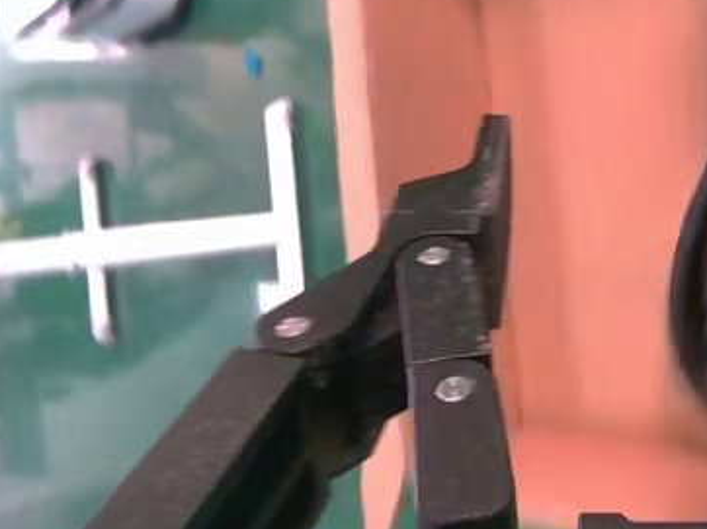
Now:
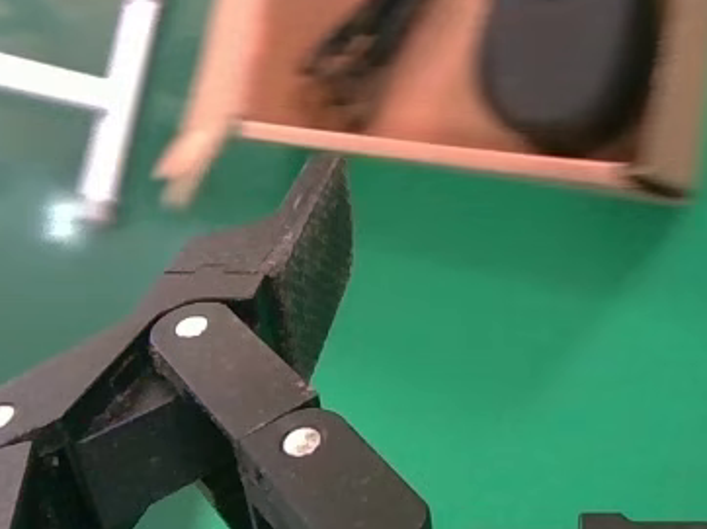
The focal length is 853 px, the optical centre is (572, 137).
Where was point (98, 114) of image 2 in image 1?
[273, 248]
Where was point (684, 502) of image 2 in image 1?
out of view
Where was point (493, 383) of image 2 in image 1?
out of view
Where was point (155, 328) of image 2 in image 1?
on the gripper
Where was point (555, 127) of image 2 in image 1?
out of view
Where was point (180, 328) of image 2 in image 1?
on the gripper
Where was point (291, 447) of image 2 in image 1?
on the gripper
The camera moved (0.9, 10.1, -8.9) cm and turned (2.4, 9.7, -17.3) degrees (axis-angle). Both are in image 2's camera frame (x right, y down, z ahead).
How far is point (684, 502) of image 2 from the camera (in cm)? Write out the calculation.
Match in image 1: out of view, so can't triangulate
Estimated depth ≈ 28.3 cm
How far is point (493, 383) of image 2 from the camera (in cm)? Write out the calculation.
Match in image 1: out of view, so can't triangulate
Estimated depth ≈ 32.9 cm
